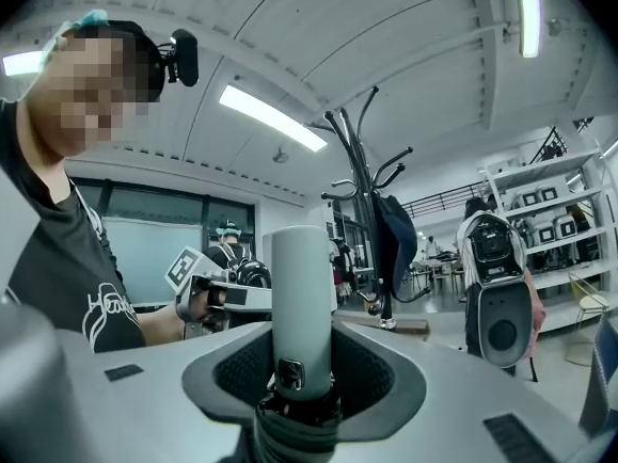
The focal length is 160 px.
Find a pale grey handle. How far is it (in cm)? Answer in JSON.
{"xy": [301, 293], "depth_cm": 8.1}
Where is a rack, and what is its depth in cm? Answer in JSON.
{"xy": [365, 191], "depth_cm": 44.0}
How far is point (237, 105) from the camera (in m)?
1.051
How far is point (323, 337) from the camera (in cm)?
8.4
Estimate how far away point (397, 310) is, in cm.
268.7
